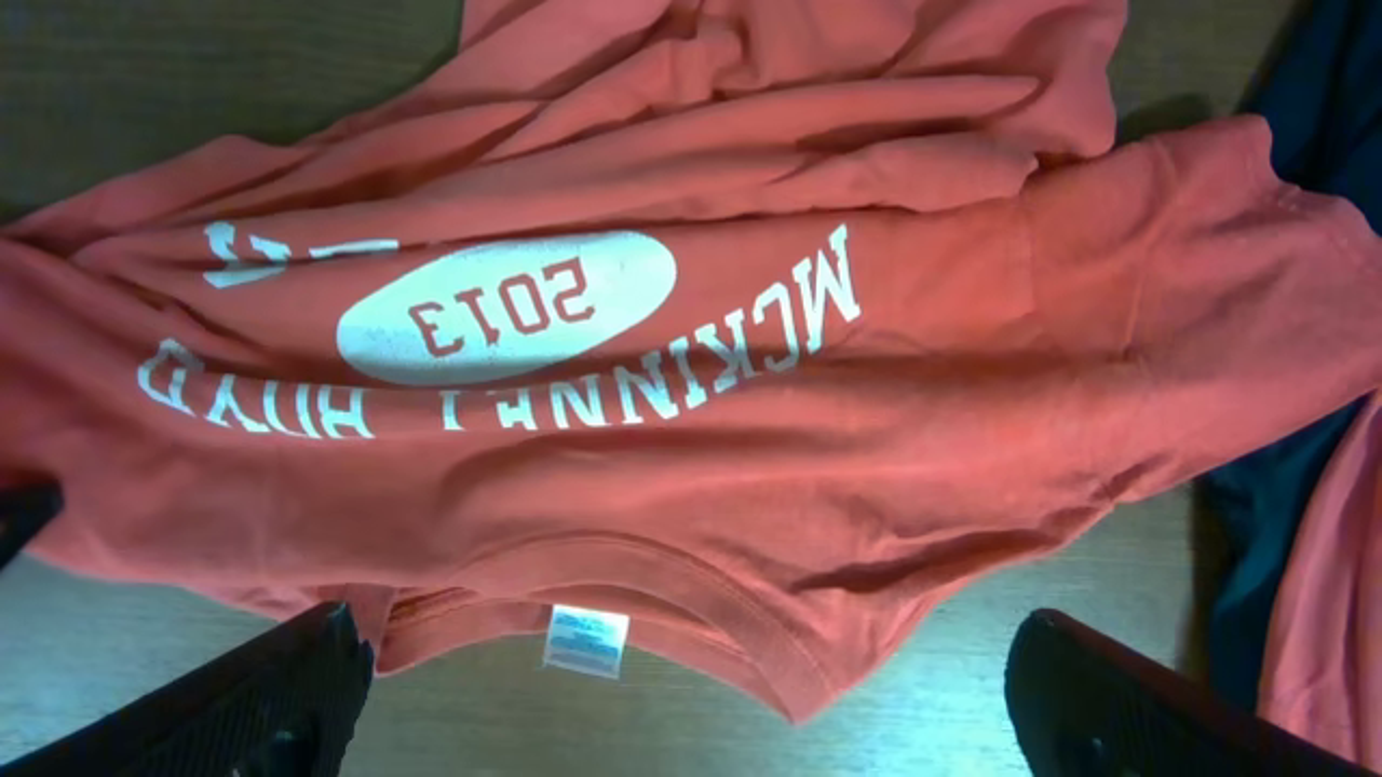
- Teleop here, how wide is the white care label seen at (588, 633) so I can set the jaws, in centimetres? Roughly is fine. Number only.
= 3
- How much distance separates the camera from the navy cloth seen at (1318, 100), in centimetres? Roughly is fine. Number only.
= 31
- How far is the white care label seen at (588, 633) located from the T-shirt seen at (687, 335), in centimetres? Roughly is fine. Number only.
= 14
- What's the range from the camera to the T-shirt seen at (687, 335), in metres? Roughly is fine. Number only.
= 0.30
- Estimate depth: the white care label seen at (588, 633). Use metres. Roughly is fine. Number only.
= 0.31
